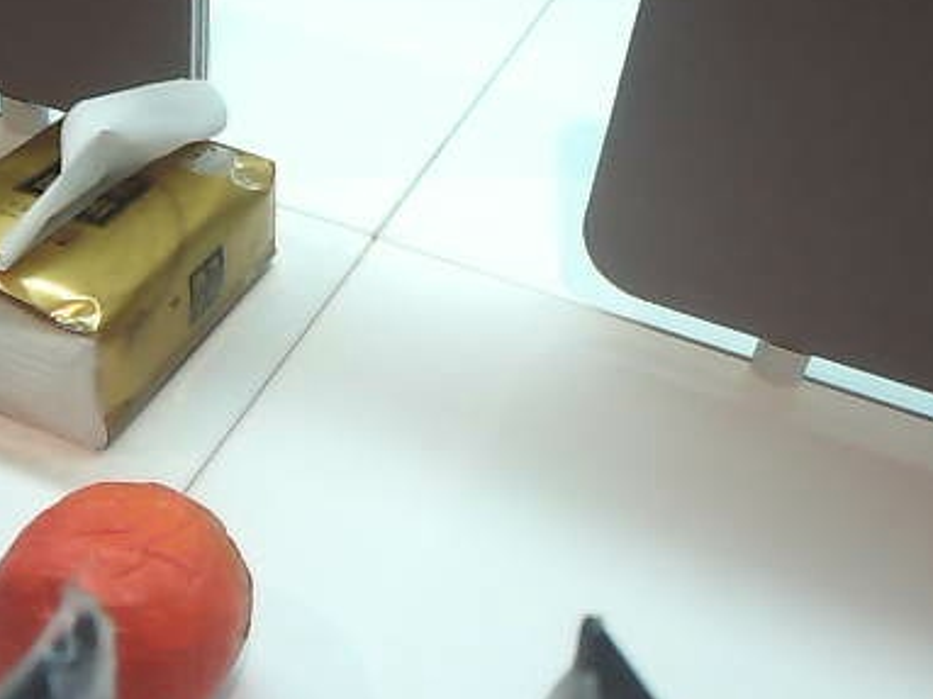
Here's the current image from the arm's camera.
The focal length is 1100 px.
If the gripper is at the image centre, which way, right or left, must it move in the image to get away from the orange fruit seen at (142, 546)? Right.
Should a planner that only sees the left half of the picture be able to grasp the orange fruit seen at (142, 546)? Yes.
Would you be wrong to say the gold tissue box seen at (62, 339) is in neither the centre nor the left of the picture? Yes.
